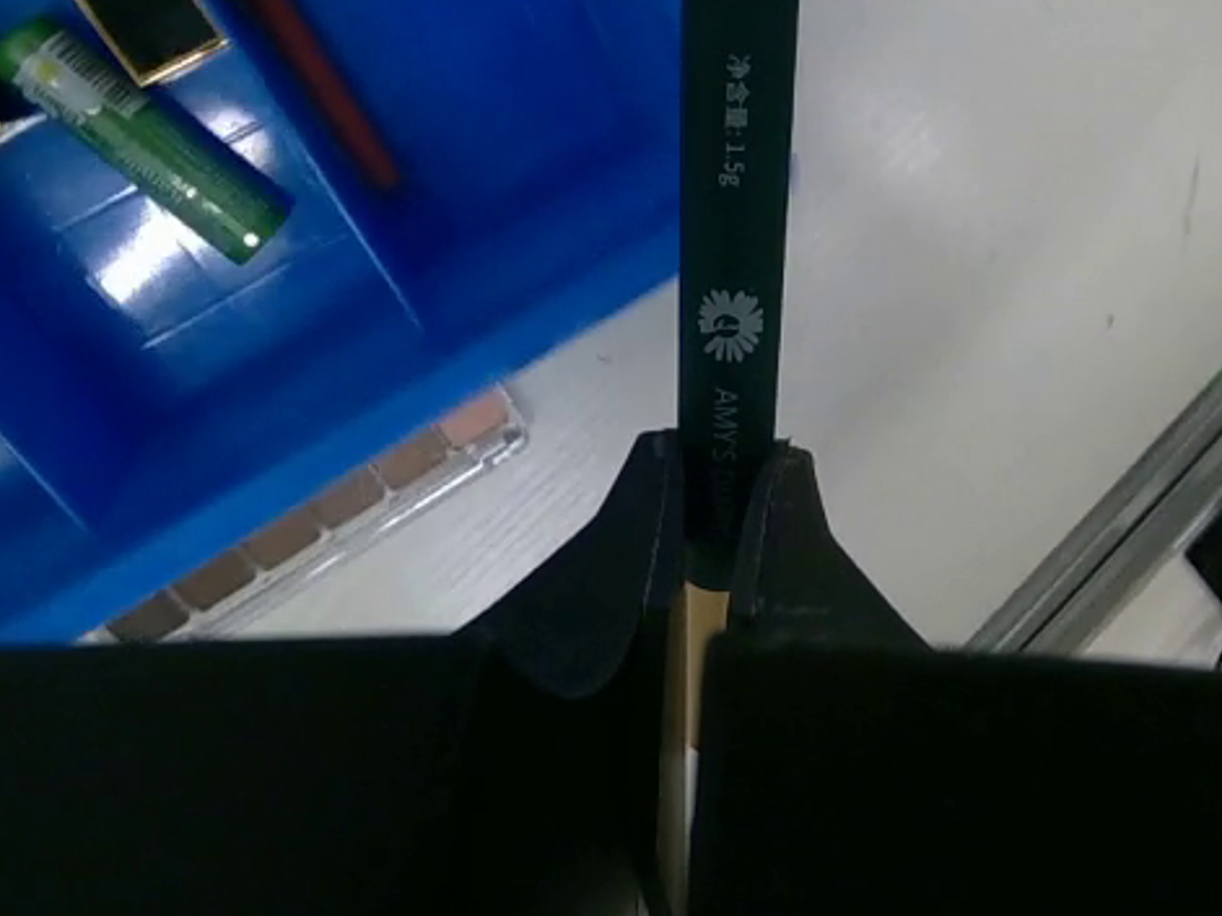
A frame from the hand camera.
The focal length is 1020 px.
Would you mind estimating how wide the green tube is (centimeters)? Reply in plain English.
Close to 2.1 cm.
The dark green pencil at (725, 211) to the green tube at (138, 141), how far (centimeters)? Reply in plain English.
I'd say 18.9 cm.
